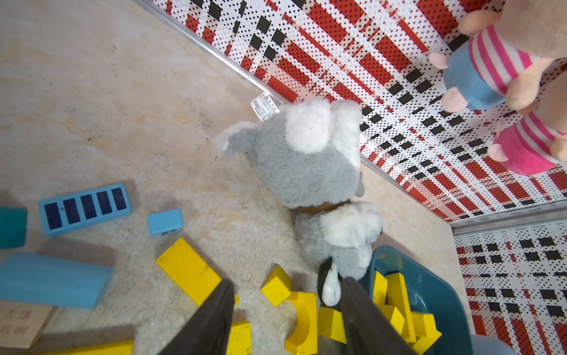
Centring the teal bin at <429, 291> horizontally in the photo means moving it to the left.
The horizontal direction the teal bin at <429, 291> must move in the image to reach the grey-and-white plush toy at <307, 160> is left.
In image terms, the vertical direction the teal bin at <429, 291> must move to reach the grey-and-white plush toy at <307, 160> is up.
